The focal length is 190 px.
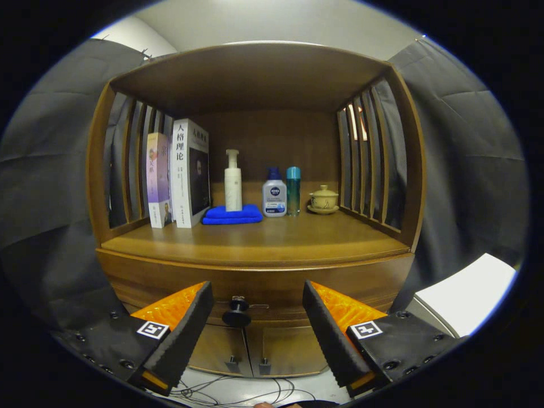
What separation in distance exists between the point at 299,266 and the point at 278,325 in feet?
0.400

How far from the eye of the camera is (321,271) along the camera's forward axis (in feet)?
0.710

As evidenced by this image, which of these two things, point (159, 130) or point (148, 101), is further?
point (159, 130)

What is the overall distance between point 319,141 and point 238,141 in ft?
0.816

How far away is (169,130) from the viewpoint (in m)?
0.480

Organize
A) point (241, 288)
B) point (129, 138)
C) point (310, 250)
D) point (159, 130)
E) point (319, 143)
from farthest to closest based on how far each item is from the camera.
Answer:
point (319, 143), point (159, 130), point (129, 138), point (310, 250), point (241, 288)

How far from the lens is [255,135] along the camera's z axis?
0.529 m

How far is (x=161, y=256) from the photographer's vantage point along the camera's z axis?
0.222 meters

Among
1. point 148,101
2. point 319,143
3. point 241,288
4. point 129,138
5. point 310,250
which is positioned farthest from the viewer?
point 319,143

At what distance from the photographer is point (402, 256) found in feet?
0.718

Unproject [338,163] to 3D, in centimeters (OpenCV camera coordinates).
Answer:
(20.9, -14.6, 54.4)

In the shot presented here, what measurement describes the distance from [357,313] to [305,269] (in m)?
0.133

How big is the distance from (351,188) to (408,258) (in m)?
0.288

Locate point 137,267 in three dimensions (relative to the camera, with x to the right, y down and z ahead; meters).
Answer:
(-0.203, 0.108, 0.212)

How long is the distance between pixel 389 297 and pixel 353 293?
0.087 meters

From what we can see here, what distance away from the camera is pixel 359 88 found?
324mm

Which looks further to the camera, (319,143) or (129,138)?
(319,143)

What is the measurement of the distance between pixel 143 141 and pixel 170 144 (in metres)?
0.087

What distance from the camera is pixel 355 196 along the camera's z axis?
457mm

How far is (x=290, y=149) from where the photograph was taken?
538 millimetres

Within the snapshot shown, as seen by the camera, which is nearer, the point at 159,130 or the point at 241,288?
the point at 241,288

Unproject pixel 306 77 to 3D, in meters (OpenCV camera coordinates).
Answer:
(0.080, -0.321, 0.313)

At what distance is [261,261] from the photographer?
0.225 metres
